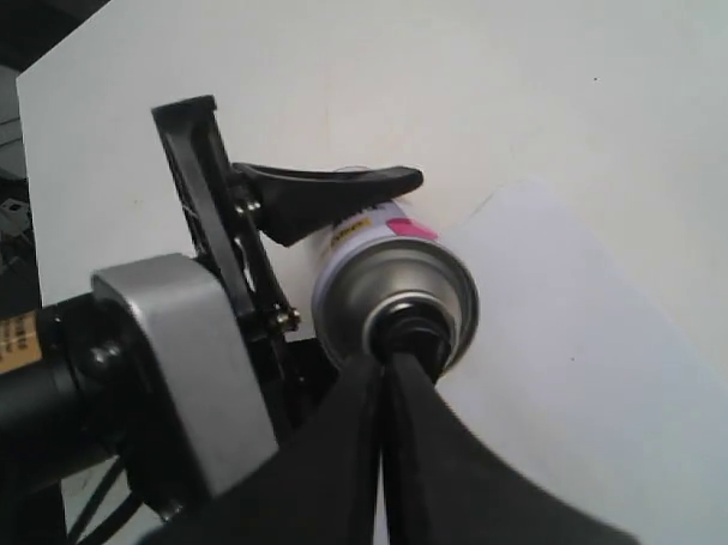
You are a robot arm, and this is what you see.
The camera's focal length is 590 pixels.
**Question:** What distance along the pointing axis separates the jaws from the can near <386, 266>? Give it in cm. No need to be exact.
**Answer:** 12

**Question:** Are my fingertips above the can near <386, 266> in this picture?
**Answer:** no

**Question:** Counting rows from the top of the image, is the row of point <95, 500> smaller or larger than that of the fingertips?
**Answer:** larger

